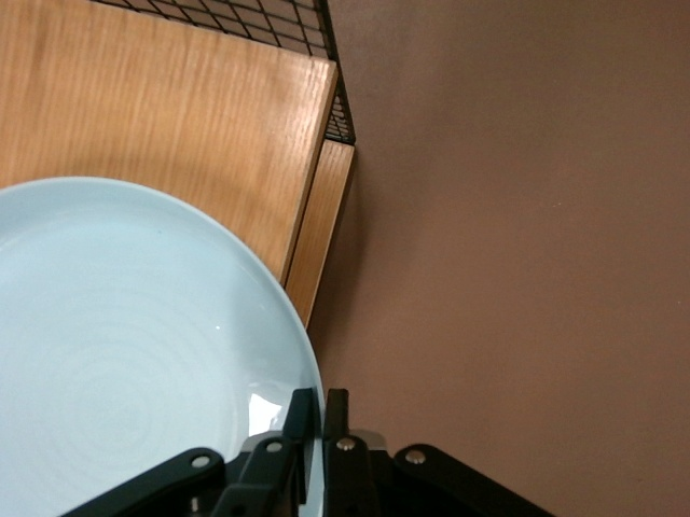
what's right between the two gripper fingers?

The rim of the light blue plate is between the fingers.

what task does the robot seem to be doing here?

It seems to be gripping a plate by its edge to pick it up or put it down.

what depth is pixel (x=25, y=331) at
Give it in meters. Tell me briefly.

Somewhere near 0.160 m.

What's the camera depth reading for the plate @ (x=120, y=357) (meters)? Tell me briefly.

Roughly 0.163 m from the viewpoint.

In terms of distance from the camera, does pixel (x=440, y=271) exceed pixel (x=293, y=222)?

Yes.

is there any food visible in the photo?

No, there's no food in view.

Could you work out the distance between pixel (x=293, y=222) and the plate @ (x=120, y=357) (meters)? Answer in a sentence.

My estimate is 0.087 m.

